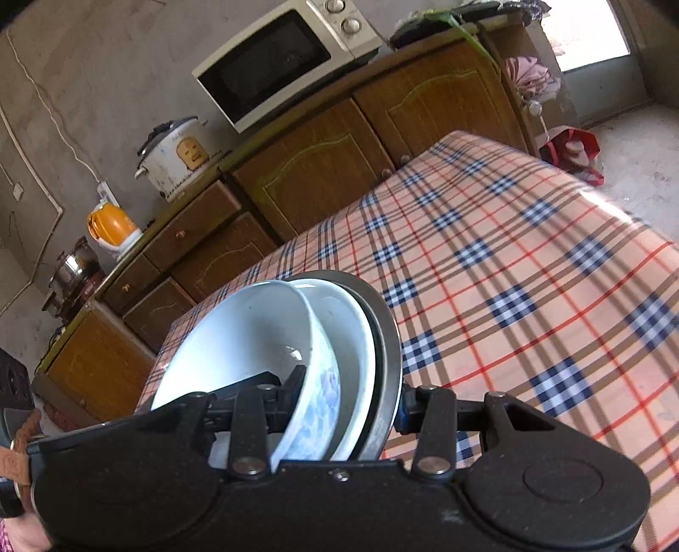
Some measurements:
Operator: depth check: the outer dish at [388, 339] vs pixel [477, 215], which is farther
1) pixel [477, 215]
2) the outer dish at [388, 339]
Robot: 1) pixel [477, 215]
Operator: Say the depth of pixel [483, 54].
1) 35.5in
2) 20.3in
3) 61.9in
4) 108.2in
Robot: 2) 20.3in
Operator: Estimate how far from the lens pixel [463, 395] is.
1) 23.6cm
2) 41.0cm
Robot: 1) 23.6cm
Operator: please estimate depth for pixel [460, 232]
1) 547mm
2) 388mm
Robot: 2) 388mm
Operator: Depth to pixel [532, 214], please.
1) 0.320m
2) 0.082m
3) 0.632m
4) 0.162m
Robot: 1) 0.320m
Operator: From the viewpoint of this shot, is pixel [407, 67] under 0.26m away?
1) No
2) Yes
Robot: 1) No
